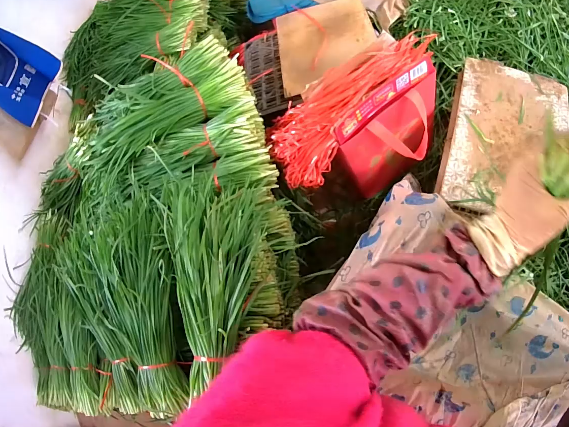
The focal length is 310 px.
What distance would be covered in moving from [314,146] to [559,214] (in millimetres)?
472

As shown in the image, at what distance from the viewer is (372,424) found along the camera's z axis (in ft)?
0.637

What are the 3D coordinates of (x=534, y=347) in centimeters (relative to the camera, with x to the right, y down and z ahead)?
(43.5, 25.6, 38.7)

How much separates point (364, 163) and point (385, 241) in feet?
0.992

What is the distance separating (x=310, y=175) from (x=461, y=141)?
374 mm

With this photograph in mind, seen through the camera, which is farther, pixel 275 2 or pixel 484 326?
pixel 275 2

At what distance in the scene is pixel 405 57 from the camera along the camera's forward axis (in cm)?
58.5

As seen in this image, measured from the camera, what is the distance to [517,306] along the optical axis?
458mm

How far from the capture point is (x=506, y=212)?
0.719 ft

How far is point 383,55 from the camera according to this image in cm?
58.9

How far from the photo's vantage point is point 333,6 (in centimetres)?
84.7

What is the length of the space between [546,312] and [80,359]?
3.319 ft

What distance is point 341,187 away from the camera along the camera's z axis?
104.7 centimetres

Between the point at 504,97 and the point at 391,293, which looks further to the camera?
the point at 504,97

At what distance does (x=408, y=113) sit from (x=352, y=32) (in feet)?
1.152

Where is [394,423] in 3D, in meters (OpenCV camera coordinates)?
(0.085, 0.182, 0.209)

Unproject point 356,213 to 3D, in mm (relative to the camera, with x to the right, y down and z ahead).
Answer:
(223, -1, 954)

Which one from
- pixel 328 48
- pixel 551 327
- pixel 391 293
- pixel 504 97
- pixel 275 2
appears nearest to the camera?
pixel 391 293

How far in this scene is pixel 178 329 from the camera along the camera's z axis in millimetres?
597

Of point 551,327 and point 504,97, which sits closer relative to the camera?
point 551,327

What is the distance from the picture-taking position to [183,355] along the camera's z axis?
22.43 inches

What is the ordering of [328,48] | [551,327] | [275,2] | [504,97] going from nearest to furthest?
1. [551,327]
2. [504,97]
3. [328,48]
4. [275,2]

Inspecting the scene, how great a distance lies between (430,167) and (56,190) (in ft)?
3.899
